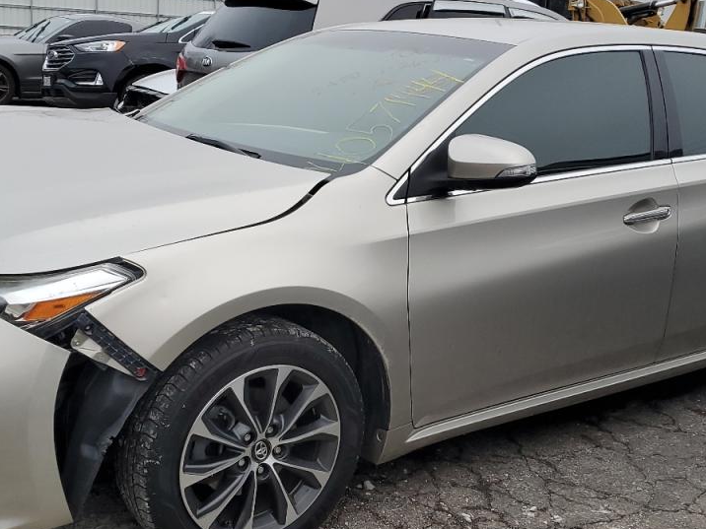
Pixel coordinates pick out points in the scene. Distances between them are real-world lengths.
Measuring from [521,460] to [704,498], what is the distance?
24.8 inches

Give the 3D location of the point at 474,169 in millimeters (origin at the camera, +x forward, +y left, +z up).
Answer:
(2897, -351, 271)

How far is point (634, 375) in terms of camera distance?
3.60m

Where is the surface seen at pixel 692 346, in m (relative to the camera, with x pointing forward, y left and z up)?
(3.74, -1.28, -0.31)

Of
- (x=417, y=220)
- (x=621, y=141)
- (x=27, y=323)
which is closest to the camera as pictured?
(x=27, y=323)

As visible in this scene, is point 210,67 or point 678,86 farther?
point 210,67

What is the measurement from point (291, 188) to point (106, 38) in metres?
10.5

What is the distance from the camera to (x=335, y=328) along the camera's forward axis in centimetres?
289

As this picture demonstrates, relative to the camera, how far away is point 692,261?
11.7 feet

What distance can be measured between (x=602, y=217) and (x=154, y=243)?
5.05ft

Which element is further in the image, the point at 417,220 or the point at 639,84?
the point at 639,84

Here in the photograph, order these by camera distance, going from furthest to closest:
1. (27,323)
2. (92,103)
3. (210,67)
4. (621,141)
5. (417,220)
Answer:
(92,103)
(210,67)
(621,141)
(417,220)
(27,323)

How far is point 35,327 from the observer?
7.76 ft

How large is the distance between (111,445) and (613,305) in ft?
5.62

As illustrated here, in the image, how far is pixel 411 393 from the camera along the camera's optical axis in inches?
117

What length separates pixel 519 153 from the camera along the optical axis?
2935 millimetres

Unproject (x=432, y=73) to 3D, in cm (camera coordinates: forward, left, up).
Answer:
(335, -26, 63)

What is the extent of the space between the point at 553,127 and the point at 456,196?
54 cm

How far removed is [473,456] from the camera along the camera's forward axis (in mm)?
3561

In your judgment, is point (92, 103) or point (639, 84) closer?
point (639, 84)

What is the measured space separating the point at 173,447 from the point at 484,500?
46.1 inches

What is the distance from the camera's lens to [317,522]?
289 centimetres

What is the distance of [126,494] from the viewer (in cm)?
261
